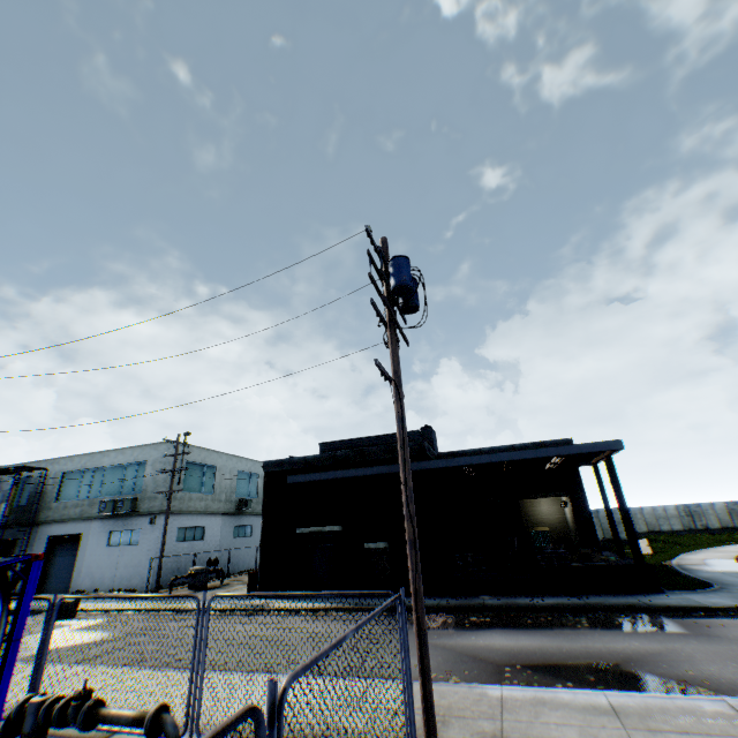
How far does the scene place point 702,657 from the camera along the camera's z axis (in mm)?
8773

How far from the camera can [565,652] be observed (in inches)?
382

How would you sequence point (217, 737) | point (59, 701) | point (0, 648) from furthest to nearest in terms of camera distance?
point (0, 648) > point (59, 701) > point (217, 737)

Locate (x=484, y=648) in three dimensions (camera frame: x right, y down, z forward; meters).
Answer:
(3.25, 7.84, 10.35)

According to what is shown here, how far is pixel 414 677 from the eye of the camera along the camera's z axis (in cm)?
871

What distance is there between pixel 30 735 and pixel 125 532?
26734mm

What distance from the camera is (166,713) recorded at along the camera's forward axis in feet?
14.4

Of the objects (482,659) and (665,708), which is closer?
(665,708)

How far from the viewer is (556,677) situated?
8.22 m

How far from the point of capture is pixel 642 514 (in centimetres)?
4534

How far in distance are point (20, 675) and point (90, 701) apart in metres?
8.91

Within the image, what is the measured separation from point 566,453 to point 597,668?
29.6 ft

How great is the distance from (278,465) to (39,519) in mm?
22895

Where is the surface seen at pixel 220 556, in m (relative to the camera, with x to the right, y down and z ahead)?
(-12.37, 15.65, 30.81)

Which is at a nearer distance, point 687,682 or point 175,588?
point 687,682

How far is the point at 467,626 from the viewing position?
12.6 meters

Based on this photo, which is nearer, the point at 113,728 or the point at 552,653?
the point at 113,728

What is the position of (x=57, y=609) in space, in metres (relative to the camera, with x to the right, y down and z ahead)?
(-6.46, 4.98, 7.64)

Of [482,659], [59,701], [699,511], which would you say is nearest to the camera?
[59,701]

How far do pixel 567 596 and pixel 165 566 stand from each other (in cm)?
2507

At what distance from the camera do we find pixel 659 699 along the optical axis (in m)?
6.57

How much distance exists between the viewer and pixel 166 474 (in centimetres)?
2703

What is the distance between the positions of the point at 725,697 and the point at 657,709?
1437mm
